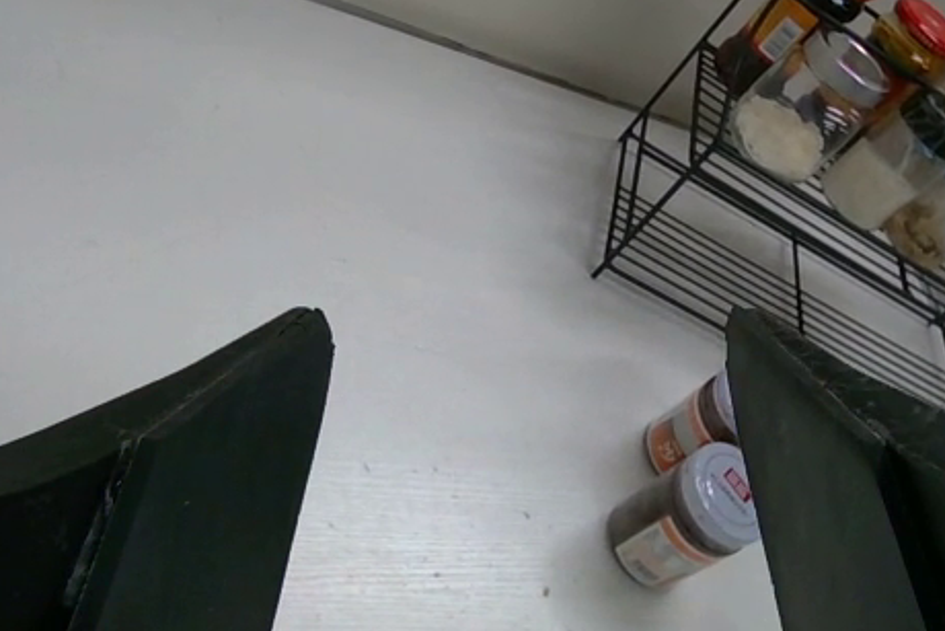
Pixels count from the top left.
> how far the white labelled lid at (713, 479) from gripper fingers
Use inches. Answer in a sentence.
The Euclidean distance from the gripper fingertips to the white labelled lid at (713, 479) is 14.3 inches.
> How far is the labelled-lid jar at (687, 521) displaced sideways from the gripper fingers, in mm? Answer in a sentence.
I need to move sideways to line up with the labelled-lid jar at (687, 521), and the move is 82 millimeters right.
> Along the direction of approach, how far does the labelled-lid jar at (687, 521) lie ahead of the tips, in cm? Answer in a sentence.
The gripper's remaining advance to be level with the labelled-lid jar at (687, 521) is 8.4 centimeters.
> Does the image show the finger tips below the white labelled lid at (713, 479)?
No.
